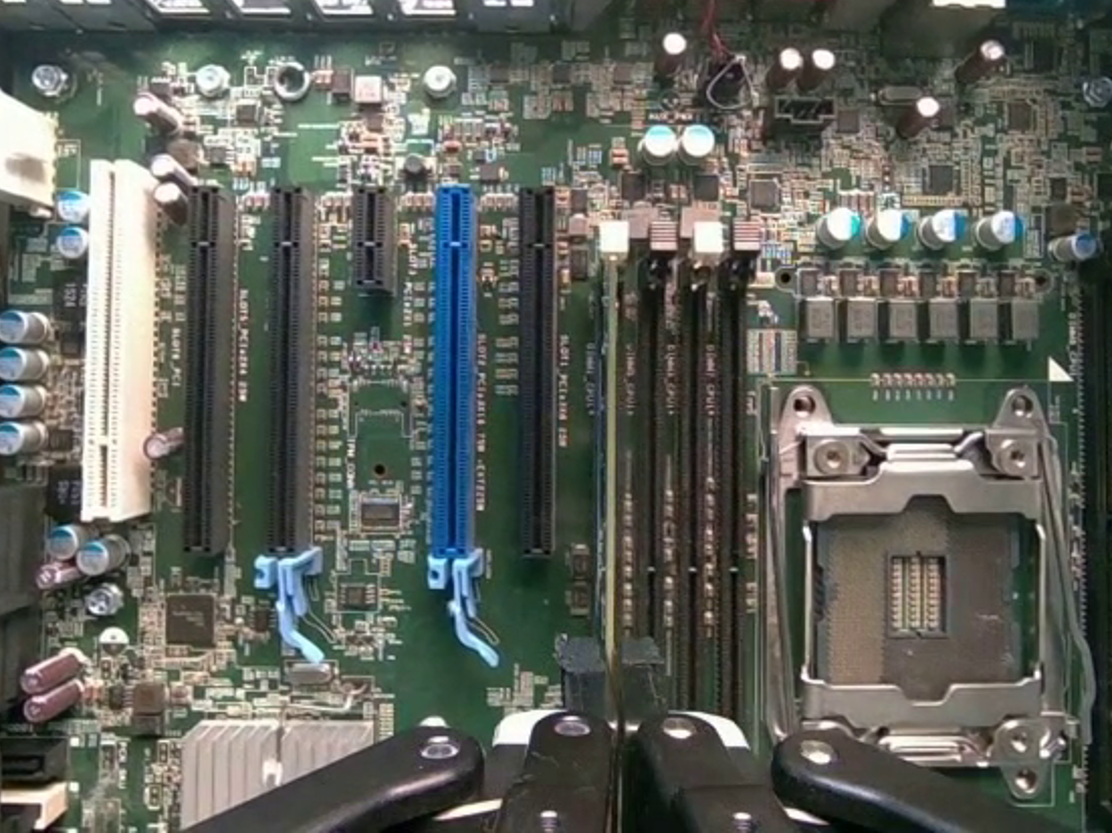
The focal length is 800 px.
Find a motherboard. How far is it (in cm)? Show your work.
Location: (459, 378)
Endpoints: (6, 418), (1080, 413)
Apparent span = sqrt((1080 - 6)^2 + (418 - 413)^2) = 1074 px
Real span: about 27.3 cm
Depth = focal length * real span / apparent span = 800 * 27.3 / 1074 = 20.3 cm
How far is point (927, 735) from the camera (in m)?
0.197
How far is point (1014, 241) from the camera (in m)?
0.200
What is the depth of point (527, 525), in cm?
19.7
